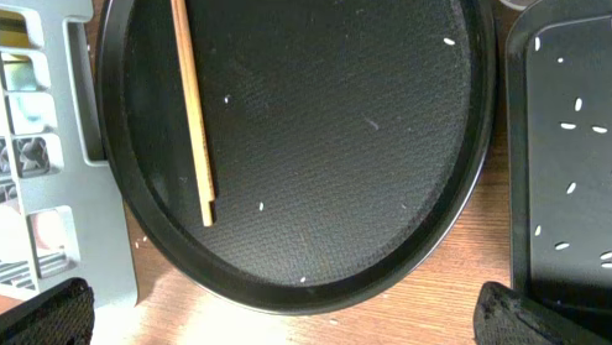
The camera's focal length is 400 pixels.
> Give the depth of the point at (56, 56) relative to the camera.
37.6 centimetres
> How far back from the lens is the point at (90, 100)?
41.3 centimetres
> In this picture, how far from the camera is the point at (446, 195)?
26.6 centimetres
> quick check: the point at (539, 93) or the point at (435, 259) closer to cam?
the point at (539, 93)
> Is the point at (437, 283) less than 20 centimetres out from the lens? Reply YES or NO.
NO
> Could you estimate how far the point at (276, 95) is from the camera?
31.9 centimetres
